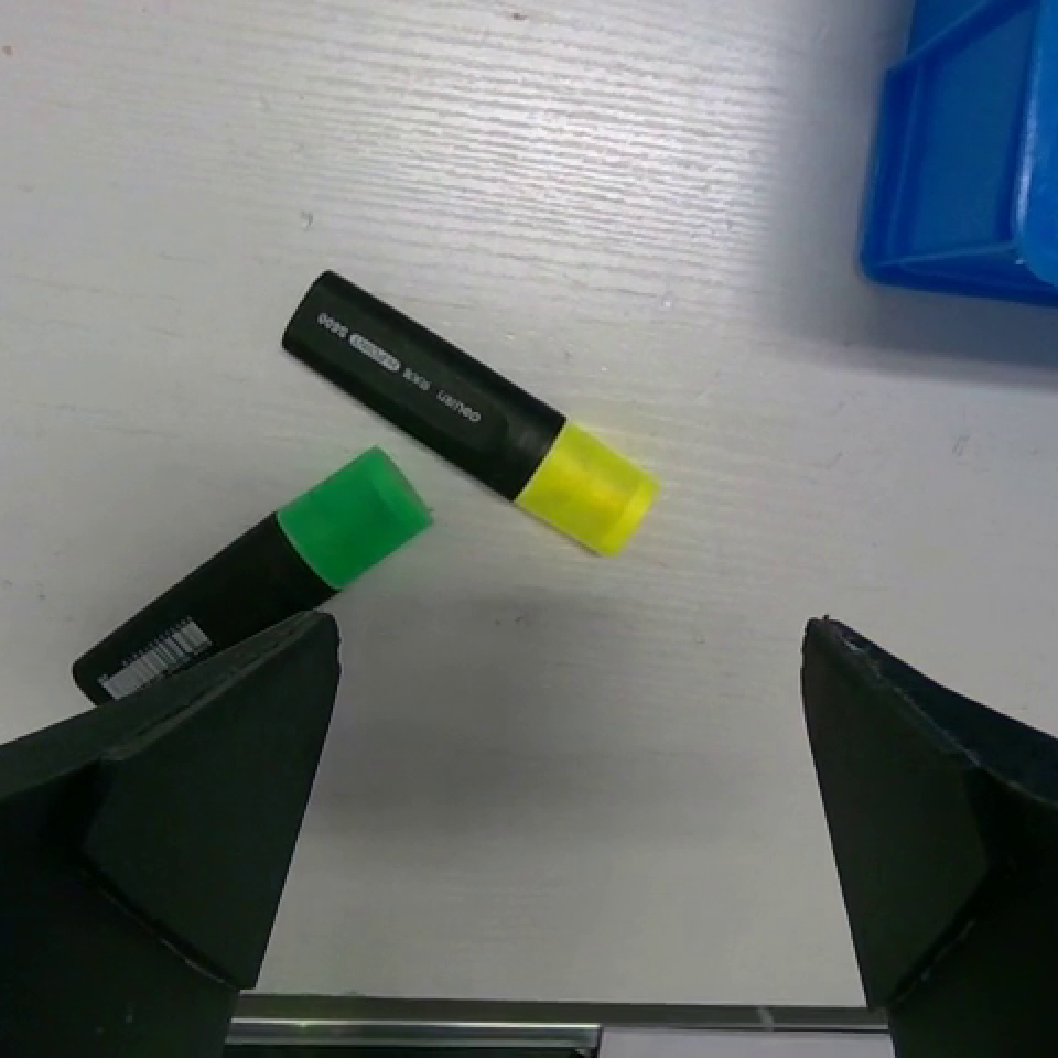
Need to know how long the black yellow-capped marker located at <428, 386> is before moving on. about 0.103 m
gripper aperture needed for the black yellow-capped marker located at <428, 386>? about 0.025 m
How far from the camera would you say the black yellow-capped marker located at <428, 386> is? about 0.223 m
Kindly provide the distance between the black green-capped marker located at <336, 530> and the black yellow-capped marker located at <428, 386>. about 0.045 m
